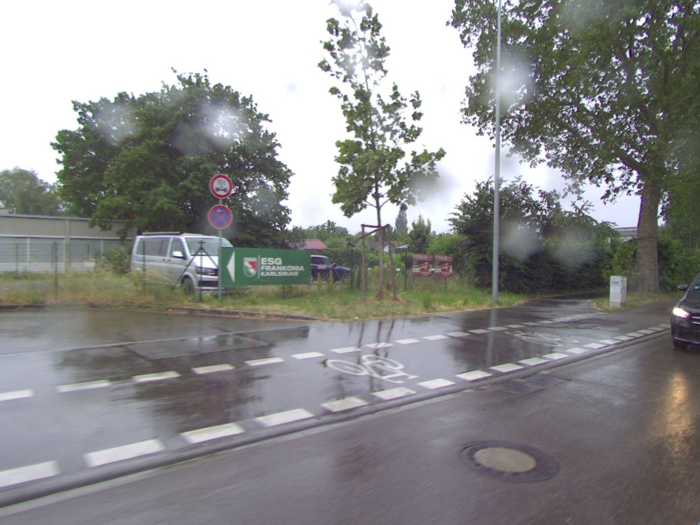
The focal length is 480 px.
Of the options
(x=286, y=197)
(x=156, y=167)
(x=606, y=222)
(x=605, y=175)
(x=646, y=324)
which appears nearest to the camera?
(x=646, y=324)

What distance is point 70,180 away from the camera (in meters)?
45.1

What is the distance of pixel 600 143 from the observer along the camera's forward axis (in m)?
16.9

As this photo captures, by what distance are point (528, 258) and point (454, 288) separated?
15.6 feet

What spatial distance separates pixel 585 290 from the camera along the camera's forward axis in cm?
2511

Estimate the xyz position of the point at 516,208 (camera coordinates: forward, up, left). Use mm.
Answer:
(22107, 2387, -7675)

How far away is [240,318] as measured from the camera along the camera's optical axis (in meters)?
10.3

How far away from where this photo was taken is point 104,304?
12446mm

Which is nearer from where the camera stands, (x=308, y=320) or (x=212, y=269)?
(x=308, y=320)

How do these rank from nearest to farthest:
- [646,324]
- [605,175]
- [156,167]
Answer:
[646,324] < [605,175] < [156,167]

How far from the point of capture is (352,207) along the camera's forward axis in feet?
44.3

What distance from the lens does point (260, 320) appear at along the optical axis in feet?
34.2

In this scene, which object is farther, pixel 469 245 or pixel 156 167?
pixel 156 167

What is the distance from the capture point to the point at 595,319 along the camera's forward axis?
475 inches

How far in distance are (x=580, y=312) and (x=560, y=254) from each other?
11421 millimetres

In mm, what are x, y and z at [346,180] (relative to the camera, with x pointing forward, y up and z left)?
(12427, 2038, 87)

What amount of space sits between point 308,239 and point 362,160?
36.8m

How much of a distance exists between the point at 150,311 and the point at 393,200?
6.78 m

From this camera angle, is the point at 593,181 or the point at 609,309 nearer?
the point at 609,309

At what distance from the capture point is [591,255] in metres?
26.2

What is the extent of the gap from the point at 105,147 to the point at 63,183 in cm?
502

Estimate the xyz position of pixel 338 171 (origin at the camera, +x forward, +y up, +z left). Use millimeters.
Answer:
(12291, 2239, 280)

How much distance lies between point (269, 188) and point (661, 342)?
34403 mm
